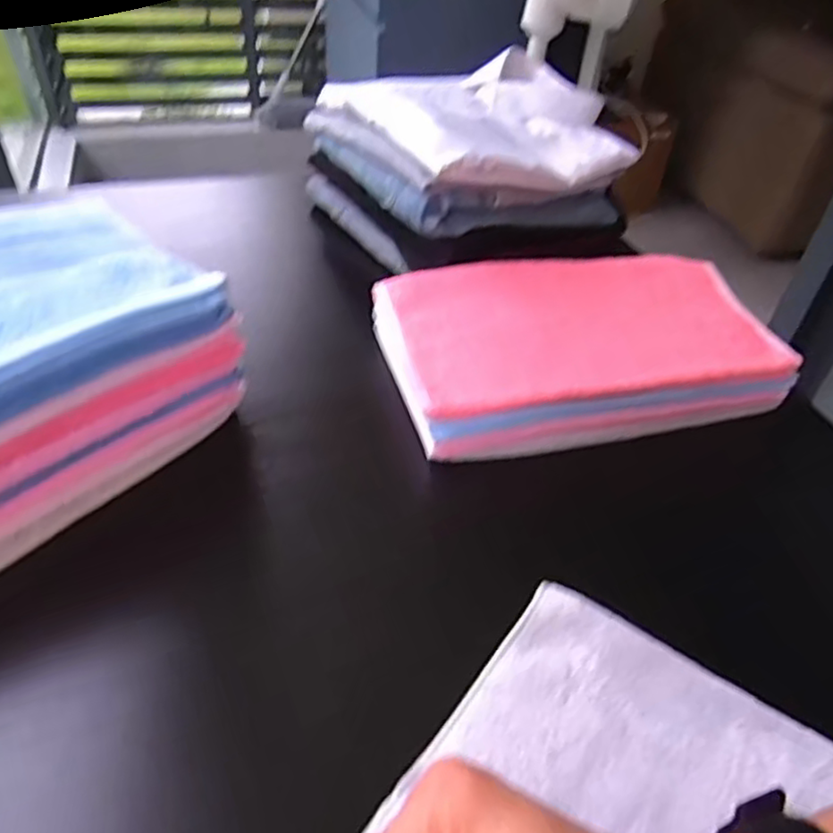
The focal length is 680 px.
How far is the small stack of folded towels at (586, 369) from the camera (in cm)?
60.2
